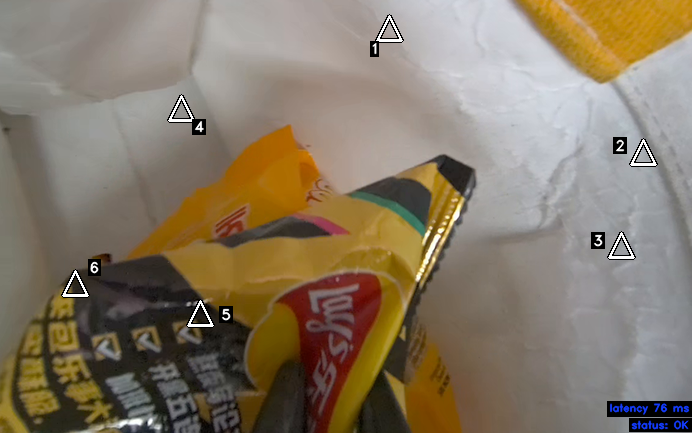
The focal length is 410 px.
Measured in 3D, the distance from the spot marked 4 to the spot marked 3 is 22.7 centimeters.
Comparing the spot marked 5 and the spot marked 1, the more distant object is the spot marked 1.
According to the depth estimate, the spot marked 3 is 13.1 centimeters from the camera.
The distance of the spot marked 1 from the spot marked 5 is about 8.7 centimeters.
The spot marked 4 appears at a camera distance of 24.2 centimeters.
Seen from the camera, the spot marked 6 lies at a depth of 9.5 centimeters.
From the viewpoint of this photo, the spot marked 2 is 11.1 centimeters away.
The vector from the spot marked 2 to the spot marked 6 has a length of 14.6 centimeters.
